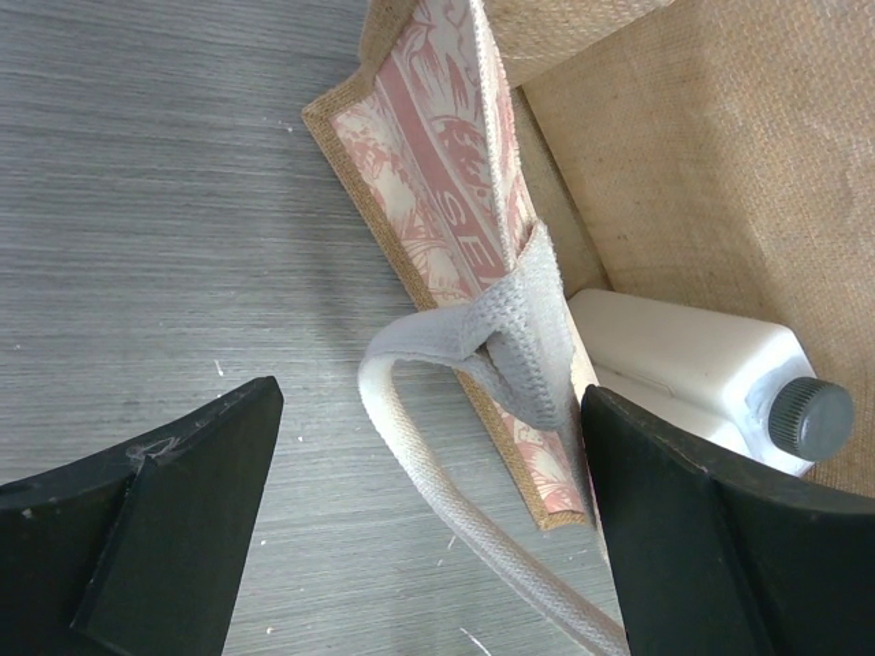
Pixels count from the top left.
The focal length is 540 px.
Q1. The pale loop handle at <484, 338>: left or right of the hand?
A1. right

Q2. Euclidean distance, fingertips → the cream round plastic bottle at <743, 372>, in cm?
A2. ~16.2 centimeters

